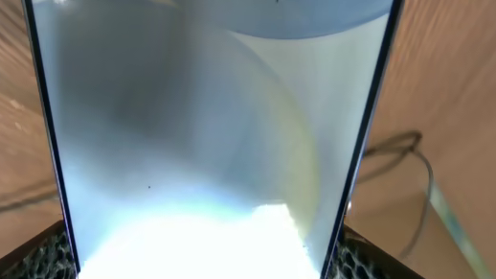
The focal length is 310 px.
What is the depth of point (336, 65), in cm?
6.7
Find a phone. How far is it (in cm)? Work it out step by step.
Pixel: (211, 54)
Edges: (47, 126), (368, 126)
Span in the image = 368 − 47 = 321 px
Real span ≈ 7.5 cm
Depth = focal length × real span / span in the image = 310 × 7.5 / 321 = 7.2 cm
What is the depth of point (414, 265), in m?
0.796
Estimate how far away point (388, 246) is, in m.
0.828
